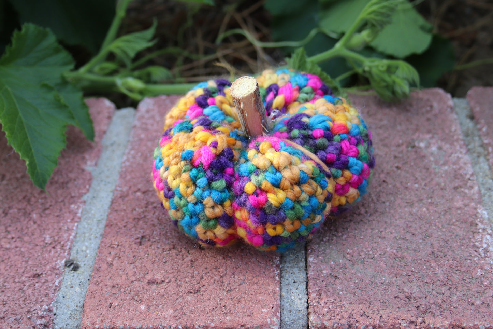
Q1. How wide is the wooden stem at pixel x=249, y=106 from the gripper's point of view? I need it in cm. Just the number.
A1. 1.4

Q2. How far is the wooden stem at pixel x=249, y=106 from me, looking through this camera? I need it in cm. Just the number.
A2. 35.2

